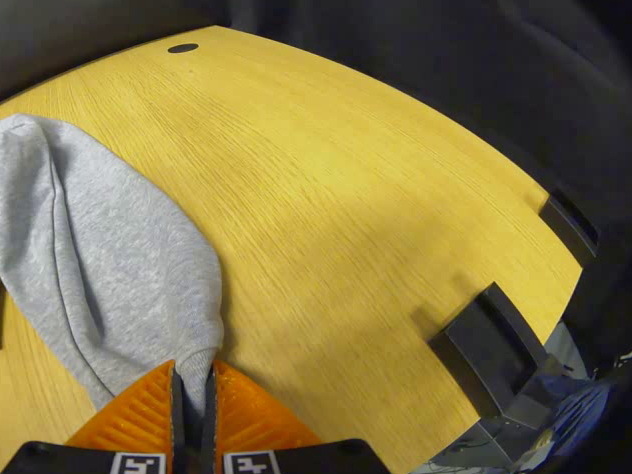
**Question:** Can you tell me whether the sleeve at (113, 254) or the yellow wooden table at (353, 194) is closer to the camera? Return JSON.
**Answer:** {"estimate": "sleeve"}

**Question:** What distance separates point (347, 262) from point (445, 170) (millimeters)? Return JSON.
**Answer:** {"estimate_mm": 146}

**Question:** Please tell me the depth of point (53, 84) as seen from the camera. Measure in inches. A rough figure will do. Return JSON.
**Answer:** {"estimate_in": 15}

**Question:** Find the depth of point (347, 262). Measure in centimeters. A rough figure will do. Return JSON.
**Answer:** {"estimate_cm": 20}

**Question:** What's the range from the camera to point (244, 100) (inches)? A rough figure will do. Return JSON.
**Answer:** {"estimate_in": 12}

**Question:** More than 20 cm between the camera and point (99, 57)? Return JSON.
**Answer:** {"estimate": true}

